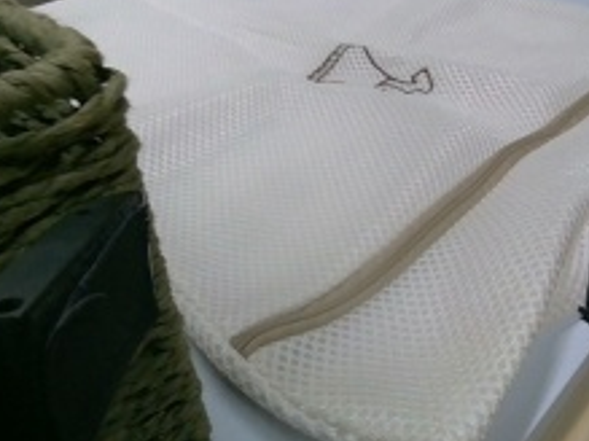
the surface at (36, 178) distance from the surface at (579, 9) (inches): 17
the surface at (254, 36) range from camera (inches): 16
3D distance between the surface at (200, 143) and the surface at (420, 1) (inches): 10
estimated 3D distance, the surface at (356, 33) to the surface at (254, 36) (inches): 3
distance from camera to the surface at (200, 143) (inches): 12
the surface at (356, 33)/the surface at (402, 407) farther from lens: surface at (356, 33)
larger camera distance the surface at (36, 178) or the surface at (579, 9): surface at (579, 9)
